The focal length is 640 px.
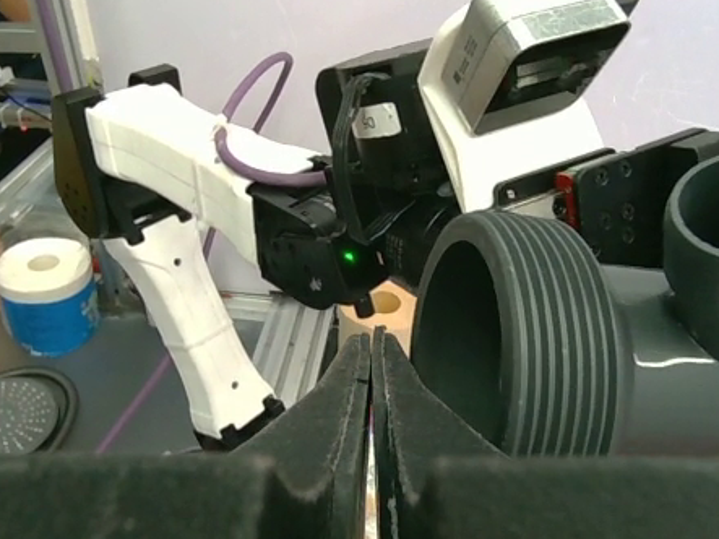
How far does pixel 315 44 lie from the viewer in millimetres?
697

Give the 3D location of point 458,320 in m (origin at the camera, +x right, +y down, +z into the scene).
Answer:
(0.029, 0.015, 0.185)

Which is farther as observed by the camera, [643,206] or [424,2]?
[424,2]

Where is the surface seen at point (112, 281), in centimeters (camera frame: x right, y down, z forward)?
(-34.1, 1.7, 89.0)

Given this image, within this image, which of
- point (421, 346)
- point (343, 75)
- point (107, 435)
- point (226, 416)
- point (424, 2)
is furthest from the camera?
point (107, 435)

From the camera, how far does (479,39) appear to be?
6.81 inches

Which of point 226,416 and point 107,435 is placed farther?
point 107,435

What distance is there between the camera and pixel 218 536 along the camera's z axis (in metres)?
0.038

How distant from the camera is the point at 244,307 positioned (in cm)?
91.2

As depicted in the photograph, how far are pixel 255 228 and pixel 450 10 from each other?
0.417 m

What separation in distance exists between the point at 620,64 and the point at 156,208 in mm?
494

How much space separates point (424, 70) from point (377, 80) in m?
0.051

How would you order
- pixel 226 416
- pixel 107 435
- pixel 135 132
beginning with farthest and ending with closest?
pixel 107 435 → pixel 226 416 → pixel 135 132

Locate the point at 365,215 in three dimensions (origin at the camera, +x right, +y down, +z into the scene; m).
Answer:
(0.003, -0.025, 0.292)

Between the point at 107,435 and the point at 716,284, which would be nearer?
the point at 716,284

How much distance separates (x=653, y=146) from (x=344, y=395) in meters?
0.154

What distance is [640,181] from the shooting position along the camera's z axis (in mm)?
206

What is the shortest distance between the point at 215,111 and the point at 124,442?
39.7 centimetres

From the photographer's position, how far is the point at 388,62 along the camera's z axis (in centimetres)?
24.3

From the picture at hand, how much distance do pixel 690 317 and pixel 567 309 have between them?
2.8 centimetres

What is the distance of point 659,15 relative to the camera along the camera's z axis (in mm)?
629

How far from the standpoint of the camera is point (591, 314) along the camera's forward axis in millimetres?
137

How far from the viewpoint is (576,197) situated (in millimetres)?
200
